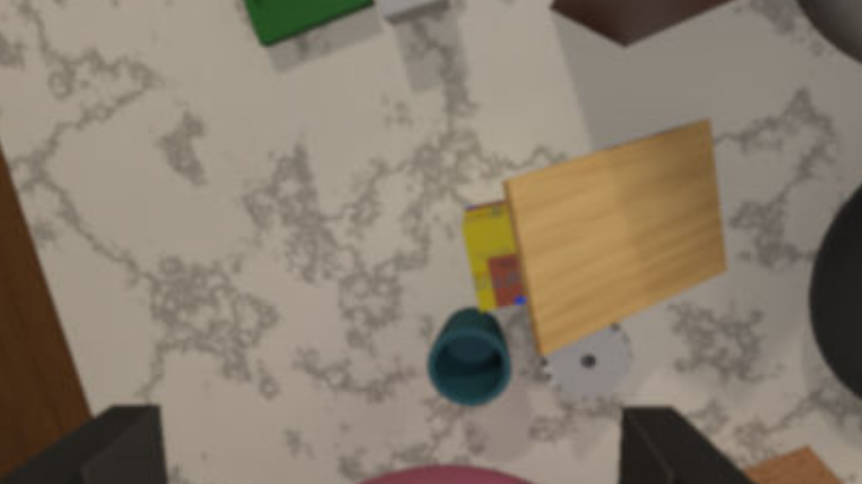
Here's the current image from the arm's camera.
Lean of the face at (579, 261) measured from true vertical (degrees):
56
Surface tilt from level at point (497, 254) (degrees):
0
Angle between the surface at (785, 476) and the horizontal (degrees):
90
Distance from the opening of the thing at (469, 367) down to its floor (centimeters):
4.2
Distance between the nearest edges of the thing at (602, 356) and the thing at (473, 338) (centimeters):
2.1
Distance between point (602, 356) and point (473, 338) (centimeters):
7.7
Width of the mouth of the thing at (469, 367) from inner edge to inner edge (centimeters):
3.9
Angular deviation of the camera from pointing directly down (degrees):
14
